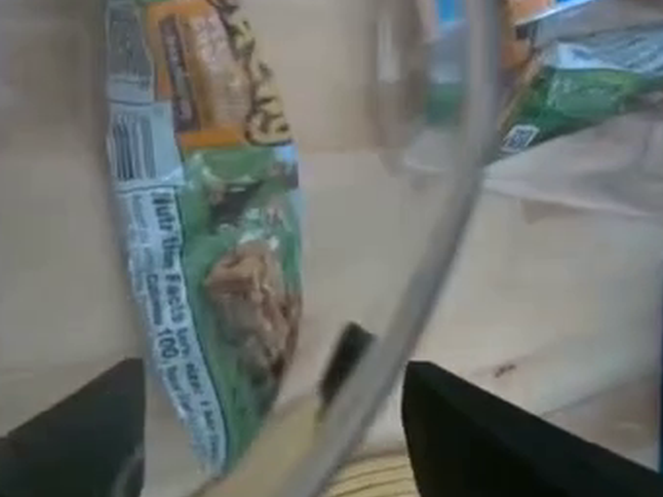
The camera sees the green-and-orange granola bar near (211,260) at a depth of 0.125 m.
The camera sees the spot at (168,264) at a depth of 0.122 m.
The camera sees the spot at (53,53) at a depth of 0.118 m.
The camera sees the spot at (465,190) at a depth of 0.203 m.
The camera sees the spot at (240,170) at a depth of 0.127 m.
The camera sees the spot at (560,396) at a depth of 0.259 m.
